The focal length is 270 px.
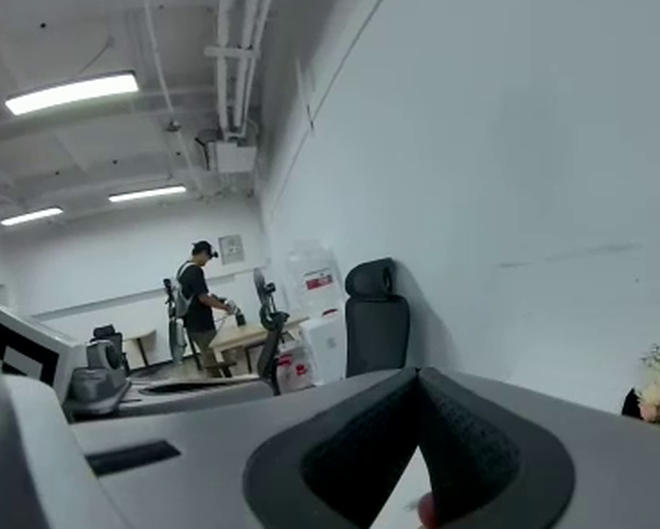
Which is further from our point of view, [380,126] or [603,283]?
[380,126]

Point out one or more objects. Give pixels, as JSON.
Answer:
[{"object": "person", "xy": [202, 290]}]

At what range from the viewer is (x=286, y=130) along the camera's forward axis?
2.470 meters

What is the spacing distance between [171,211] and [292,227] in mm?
3883

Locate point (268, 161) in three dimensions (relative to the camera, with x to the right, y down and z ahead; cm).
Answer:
(-88.3, -138.8, 368.7)

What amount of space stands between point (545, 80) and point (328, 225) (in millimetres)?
1540

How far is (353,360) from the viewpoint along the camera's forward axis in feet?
4.234

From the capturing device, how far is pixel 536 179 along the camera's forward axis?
0.447 m

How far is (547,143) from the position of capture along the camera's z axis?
401 mm

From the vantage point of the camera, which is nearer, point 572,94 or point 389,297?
point 572,94

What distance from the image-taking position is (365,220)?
1.278 metres

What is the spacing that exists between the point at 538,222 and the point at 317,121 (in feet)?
5.124

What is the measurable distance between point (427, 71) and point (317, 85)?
1.105 metres

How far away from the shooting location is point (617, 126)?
10.18 inches

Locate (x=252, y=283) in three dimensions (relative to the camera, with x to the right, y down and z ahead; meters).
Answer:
(-1.579, 0.388, 5.756)

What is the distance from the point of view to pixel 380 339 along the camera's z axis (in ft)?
3.572

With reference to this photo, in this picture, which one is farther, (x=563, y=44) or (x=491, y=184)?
(x=491, y=184)

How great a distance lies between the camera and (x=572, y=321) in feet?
1.411
